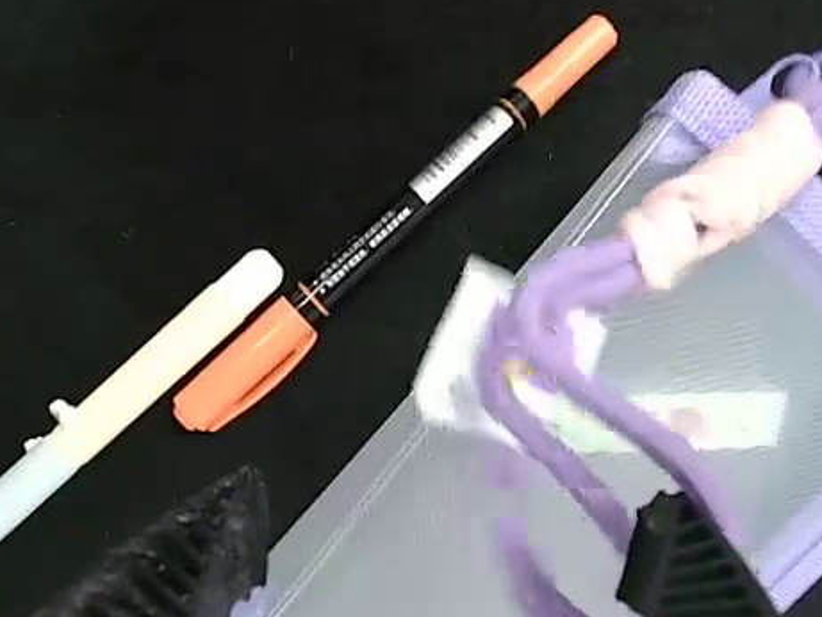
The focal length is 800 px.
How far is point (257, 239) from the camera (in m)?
0.196
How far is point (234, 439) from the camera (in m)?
0.209
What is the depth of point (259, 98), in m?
0.189
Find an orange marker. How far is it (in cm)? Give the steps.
Location: (270, 348)
Endpoints: (188, 427), (608, 22)
Apparent size = √((608 - 188)² + (427 - 22)²) = 583 px
Actual size ≈ 13.7 cm
Distance from the camera = focal length × actual size / apparent size = 800 × 13.7 / 583 = 18.8 cm
